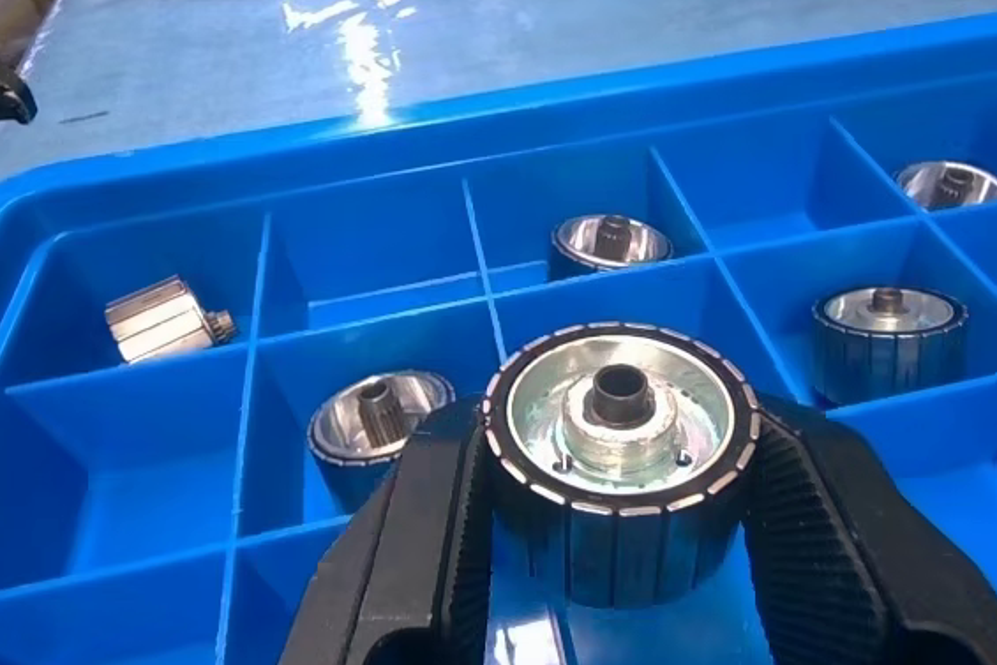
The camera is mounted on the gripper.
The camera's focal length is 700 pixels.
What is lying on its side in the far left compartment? It is a shiny metal cylindrical part with a small toothed shaft at one end.
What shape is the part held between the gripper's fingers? Cylindrical, with a round rim.
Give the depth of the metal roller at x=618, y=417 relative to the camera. 83 mm
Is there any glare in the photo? Yes, on the surface at the top.
